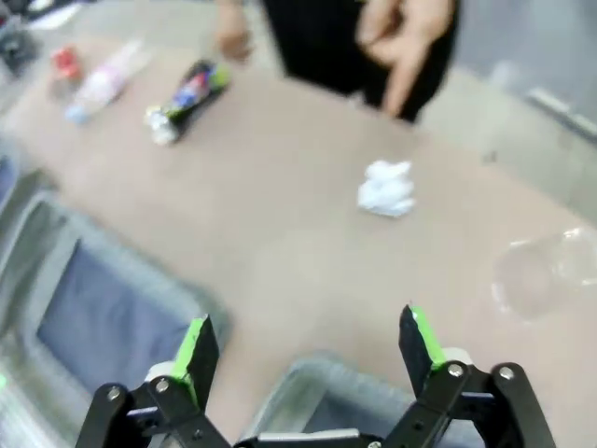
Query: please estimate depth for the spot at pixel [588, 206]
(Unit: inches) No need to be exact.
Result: Around 47 inches
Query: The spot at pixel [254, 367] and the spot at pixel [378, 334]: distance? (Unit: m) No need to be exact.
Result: Around 0.13 metres
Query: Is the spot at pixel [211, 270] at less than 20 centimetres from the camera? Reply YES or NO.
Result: NO
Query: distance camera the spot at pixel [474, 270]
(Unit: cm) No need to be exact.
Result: Around 33 centimetres
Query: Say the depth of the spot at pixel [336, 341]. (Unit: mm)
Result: Around 323 millimetres
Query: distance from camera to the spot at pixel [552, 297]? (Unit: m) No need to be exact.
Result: Around 0.30 metres
